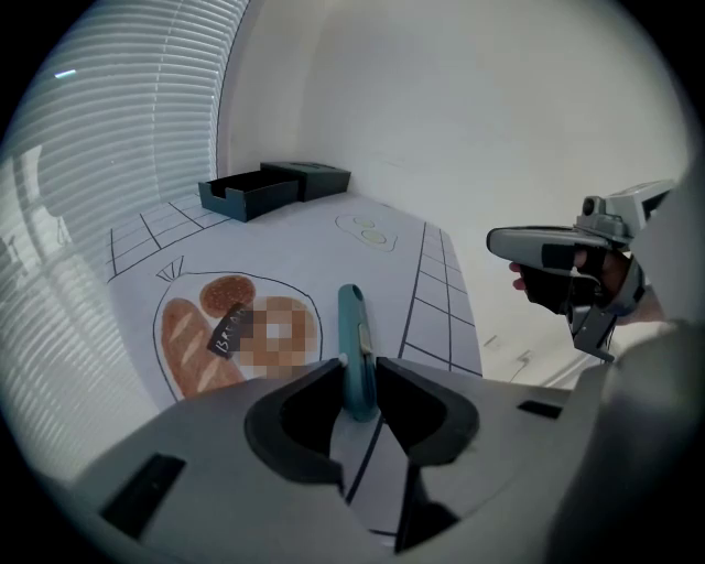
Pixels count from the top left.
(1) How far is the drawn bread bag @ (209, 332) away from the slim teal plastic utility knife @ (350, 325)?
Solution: 10.8 cm.
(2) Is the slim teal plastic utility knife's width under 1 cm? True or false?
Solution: False.
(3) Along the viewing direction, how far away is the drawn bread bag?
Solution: 9.9 cm.
